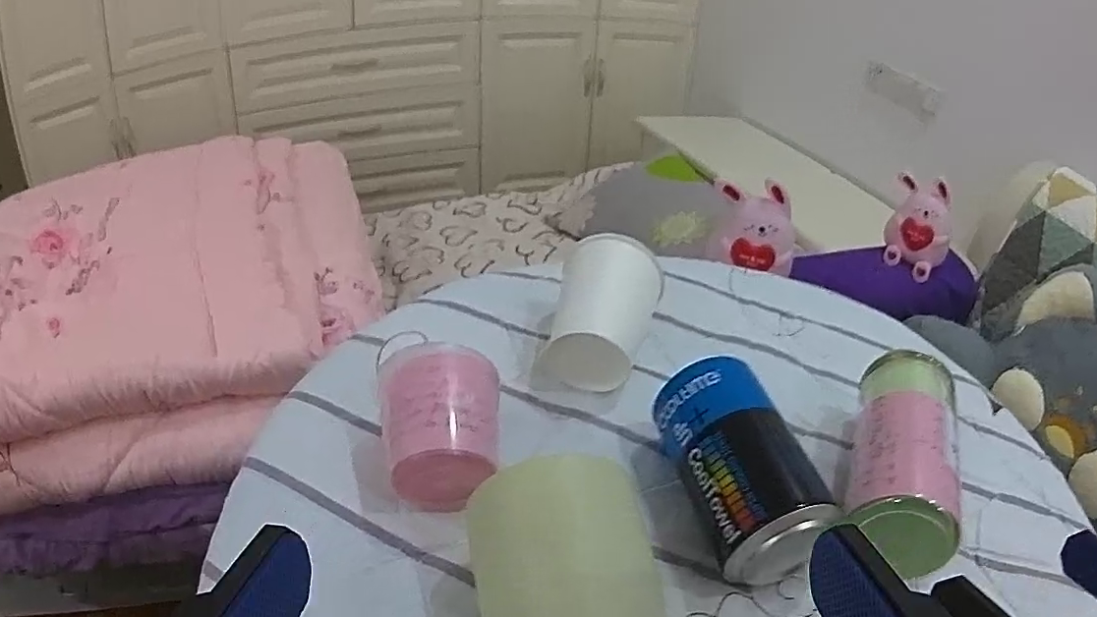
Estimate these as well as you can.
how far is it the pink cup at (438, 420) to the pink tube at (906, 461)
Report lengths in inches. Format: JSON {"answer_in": 9.2}
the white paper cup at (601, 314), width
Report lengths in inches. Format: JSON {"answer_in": 2.4}
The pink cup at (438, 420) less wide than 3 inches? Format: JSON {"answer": true}
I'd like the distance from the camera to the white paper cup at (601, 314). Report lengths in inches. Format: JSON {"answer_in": 14.2}
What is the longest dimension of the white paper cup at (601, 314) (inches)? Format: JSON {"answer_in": 4.1}
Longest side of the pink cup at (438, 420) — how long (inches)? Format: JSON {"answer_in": 3.4}
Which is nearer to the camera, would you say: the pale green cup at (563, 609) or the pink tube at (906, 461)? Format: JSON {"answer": "pale green cup"}
